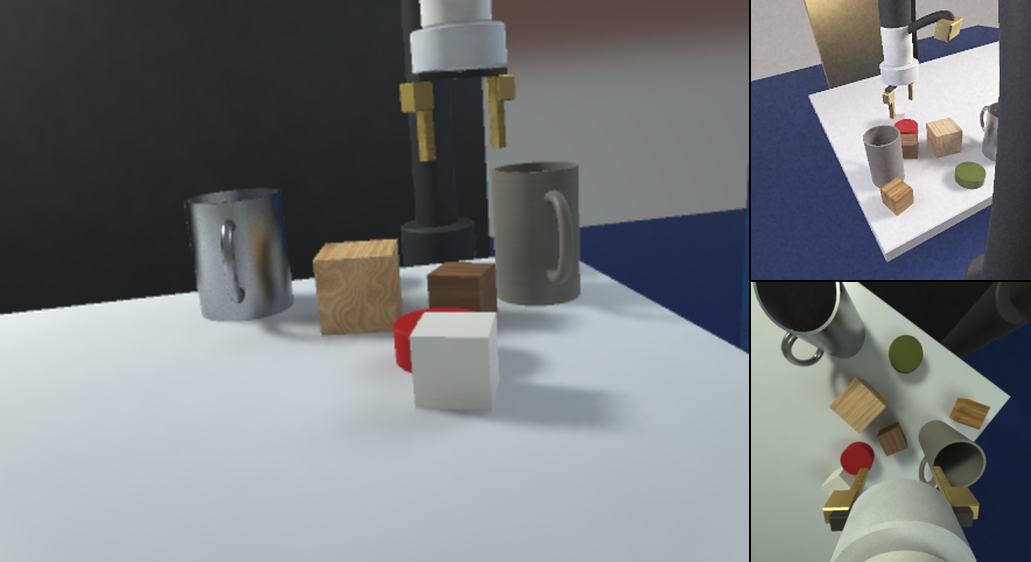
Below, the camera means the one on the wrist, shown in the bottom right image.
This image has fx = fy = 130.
- depth reading for the mug at pixel (x=952, y=457): 23.3 centimetres
- depth reading for the block at pixel (x=892, y=439): 23.5 centimetres
- depth reading for the cube at pixel (x=838, y=481): 25.8 centimetres
- depth reading for the cylinder at pixel (x=857, y=457): 26.3 centimetres
- depth reading for pixel (x=774, y=478): 31.8 centimetres
- depth reading for pixel (x=960, y=305): 53.1 centimetres
